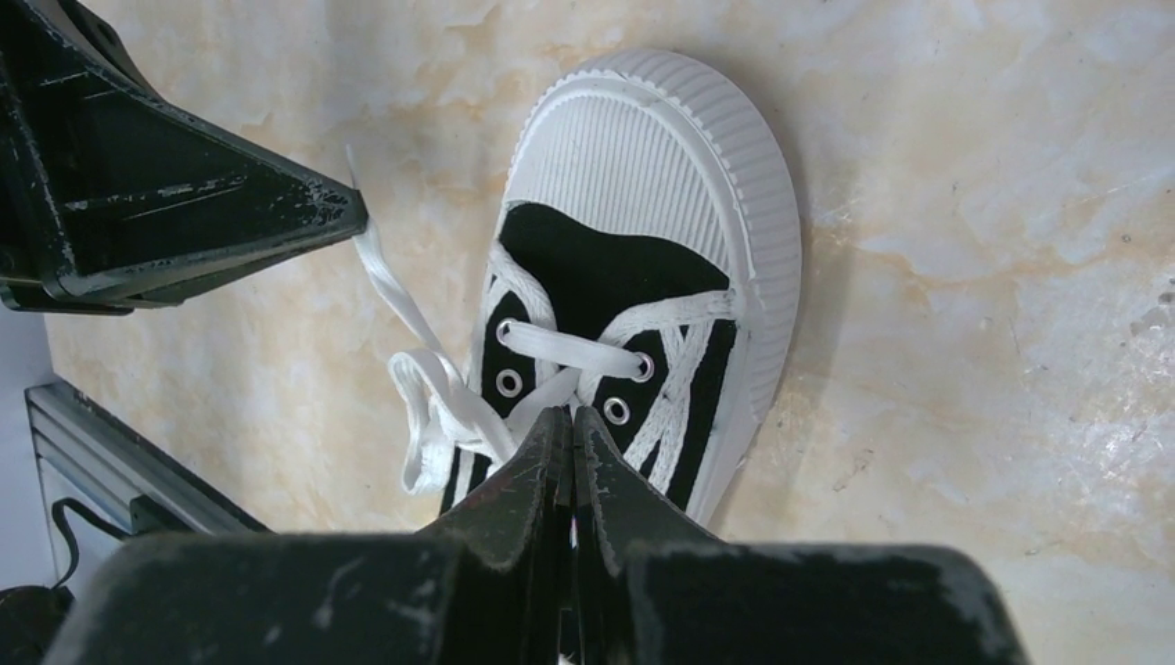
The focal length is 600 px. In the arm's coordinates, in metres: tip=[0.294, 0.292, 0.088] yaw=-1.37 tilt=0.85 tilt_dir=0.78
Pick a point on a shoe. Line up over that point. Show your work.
Shoe: pixel (642, 291)
Where the gripper would land: (627, 391)
Error right in the image: about 0.003 m
Error up in the image: about 0.029 m
Image right, in the arm's axes = (cos(yaw), sin(yaw)) = (cos(-1.37), sin(-1.37)) = (0.199, -0.980)
Image up, in the arm's axes = (-sin(yaw), cos(yaw)) = (0.980, 0.199)
Move = error right * image right + error up * image up = 0.003 * (0.199, -0.980) + 0.029 * (0.980, 0.199) = (0.029, 0.003) m
Target = tip + move = (0.294, 0.292) + (0.029, 0.003) = (0.323, 0.295) m
Distance to move = sqrt(0.029^2 + 0.003^2) = 0.029 m
Already lined up (within 0.02 m)? 0.029 >= 0.02, so no
